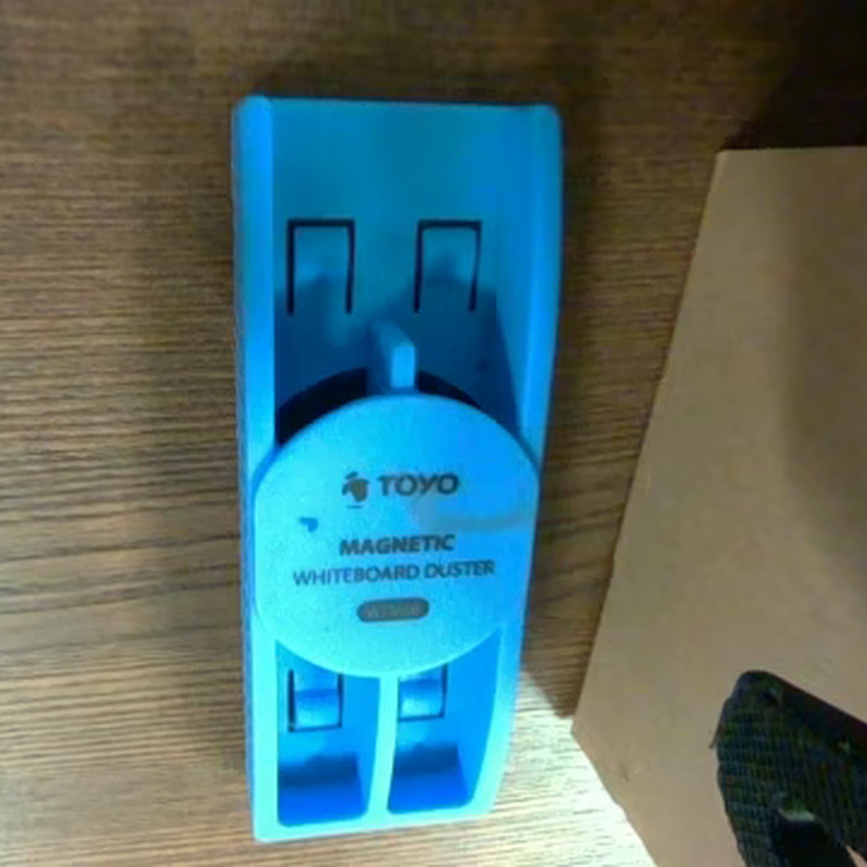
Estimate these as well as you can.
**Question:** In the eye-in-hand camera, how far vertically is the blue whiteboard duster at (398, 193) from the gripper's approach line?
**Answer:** up: 0.051m

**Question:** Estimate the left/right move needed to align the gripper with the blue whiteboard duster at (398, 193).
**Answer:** right: 0.010m

